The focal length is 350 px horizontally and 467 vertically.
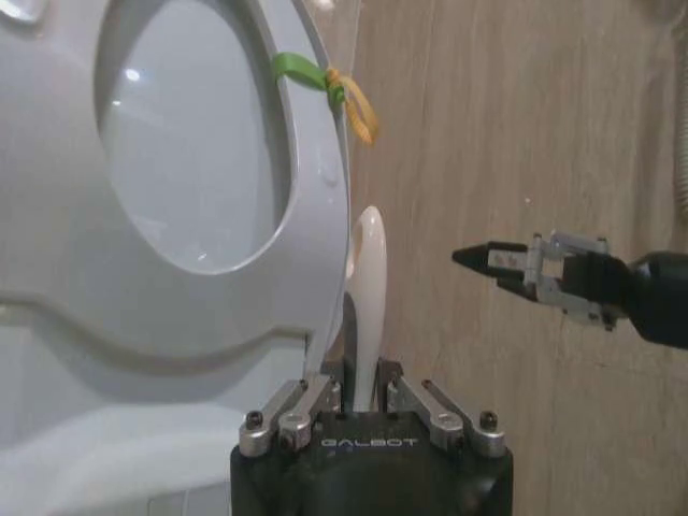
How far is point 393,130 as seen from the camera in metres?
0.90

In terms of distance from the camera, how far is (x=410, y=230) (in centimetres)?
81.0

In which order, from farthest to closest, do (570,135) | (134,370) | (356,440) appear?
1. (570,135)
2. (134,370)
3. (356,440)

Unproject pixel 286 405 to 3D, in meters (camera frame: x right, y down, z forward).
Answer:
(-0.025, 0.042, 0.137)

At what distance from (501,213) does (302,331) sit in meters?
0.45

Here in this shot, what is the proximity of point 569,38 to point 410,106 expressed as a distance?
0.35m

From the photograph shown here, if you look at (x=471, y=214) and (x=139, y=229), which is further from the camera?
(x=471, y=214)

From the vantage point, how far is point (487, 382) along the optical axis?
2.162 feet

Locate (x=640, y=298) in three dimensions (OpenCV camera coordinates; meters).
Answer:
(0.214, 0.020, 0.255)

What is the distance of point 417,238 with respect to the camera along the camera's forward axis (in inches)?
31.29

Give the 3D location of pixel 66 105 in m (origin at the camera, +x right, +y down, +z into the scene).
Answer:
(-0.219, -0.090, 0.269)

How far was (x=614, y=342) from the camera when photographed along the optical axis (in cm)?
53.3

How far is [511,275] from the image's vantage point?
265 millimetres

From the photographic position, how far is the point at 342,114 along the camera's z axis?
0.50 m

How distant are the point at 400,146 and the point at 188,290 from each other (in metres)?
0.65

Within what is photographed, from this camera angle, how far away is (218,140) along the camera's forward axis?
0.43 m

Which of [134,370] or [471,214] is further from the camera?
[471,214]

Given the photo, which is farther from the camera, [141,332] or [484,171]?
[484,171]

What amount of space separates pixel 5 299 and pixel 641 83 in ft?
2.65

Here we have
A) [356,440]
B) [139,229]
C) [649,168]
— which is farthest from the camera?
[649,168]

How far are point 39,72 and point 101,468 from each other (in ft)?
0.79

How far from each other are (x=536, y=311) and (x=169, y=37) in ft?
2.10

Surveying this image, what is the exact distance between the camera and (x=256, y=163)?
1.535 feet
